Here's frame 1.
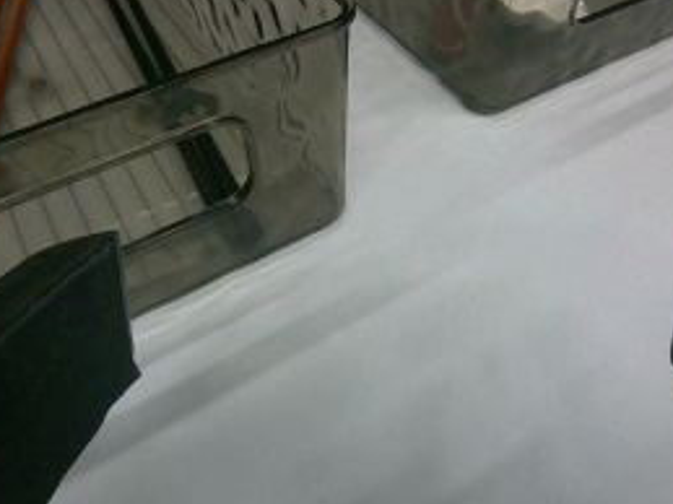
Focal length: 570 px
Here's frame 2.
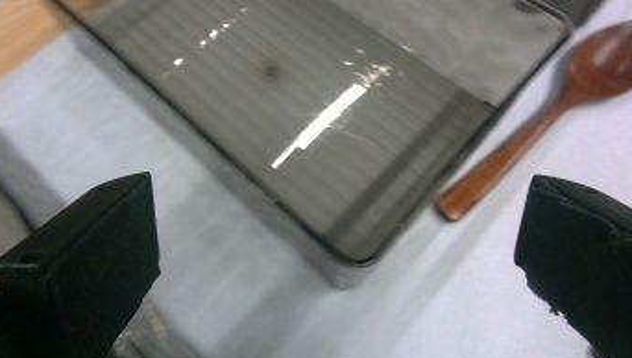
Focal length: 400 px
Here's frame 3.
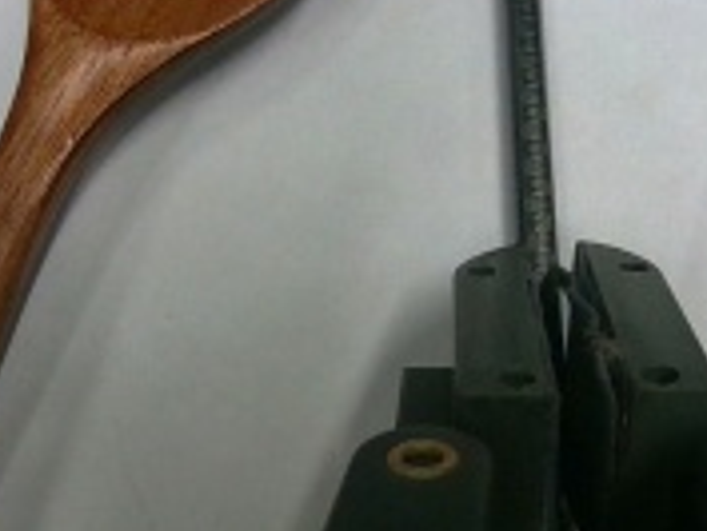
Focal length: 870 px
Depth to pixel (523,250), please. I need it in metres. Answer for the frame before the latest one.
roughly 0.091 m
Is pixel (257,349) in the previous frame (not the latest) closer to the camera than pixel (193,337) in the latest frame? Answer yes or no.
no
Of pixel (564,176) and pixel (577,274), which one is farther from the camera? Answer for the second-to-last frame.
pixel (564,176)
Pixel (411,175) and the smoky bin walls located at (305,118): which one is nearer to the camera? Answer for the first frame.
the smoky bin walls located at (305,118)
